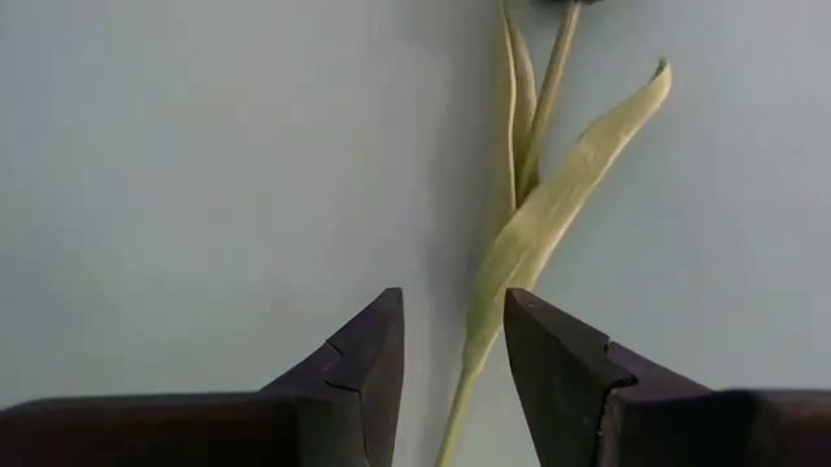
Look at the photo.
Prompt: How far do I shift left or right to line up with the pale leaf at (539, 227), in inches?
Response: 1.0 in right

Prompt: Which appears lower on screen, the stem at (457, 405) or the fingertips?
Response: the stem at (457, 405)

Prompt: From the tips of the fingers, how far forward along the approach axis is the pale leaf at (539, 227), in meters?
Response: around 0.026 m

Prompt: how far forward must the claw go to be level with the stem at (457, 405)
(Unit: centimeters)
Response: around 2.1 cm

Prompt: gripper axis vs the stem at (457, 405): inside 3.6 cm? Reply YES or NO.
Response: NO

